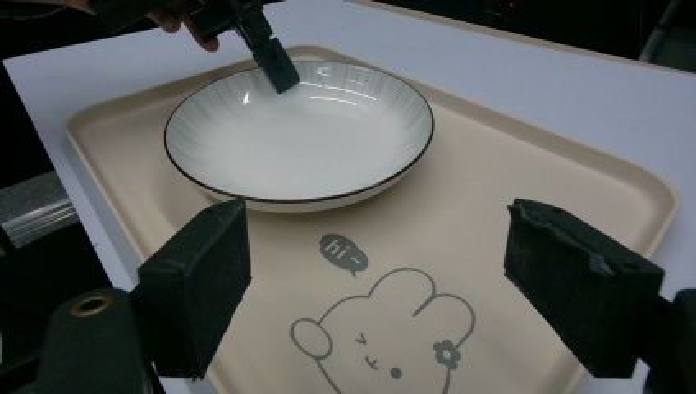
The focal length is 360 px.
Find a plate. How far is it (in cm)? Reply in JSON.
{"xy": [301, 151], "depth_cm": 26.9}
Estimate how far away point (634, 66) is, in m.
0.385
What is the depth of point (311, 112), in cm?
30.1
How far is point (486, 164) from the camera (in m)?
0.252
